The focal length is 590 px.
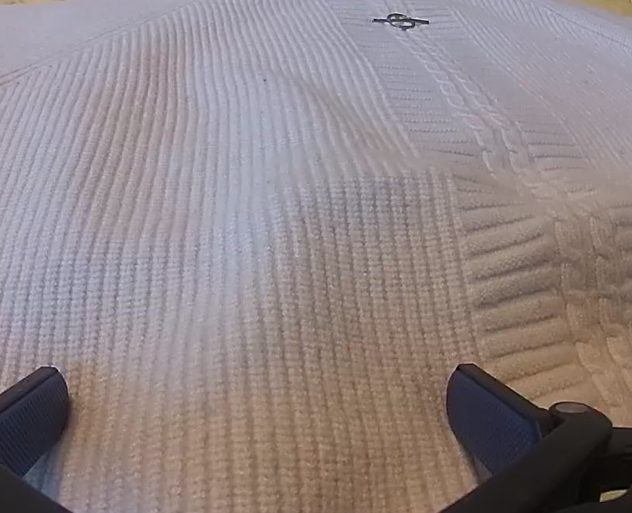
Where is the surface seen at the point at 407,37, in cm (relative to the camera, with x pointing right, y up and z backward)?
(5.7, 12.9, -33.0)

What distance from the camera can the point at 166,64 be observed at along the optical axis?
0.267m

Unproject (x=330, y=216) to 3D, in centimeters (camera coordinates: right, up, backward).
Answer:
(0.4, 1.2, -18.3)

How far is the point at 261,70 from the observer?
0.890 feet

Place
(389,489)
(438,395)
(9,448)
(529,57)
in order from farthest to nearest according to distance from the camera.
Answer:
(529,57)
(438,395)
(389,489)
(9,448)

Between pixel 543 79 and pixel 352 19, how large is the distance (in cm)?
12.4

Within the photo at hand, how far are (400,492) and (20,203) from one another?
0.151 m

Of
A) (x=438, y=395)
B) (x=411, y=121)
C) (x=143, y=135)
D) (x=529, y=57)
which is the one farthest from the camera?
(x=529, y=57)

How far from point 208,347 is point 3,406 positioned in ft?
0.182

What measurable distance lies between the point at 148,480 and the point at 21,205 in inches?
4.41

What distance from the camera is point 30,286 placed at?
157 millimetres

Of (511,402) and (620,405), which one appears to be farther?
(620,405)

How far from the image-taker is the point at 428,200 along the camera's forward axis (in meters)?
0.186

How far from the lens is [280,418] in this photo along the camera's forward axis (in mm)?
131

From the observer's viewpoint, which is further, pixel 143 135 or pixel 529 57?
pixel 529 57

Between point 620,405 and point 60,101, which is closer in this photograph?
point 620,405

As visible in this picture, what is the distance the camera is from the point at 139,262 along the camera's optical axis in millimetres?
166

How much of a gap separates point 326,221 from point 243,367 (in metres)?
0.059

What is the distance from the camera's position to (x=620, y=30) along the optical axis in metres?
0.364

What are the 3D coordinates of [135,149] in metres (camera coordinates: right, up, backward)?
(-0.068, 0.040, -0.211)

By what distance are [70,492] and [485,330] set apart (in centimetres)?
11.4

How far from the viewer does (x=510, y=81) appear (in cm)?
29.1

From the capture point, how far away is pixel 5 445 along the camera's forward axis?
0.325 feet
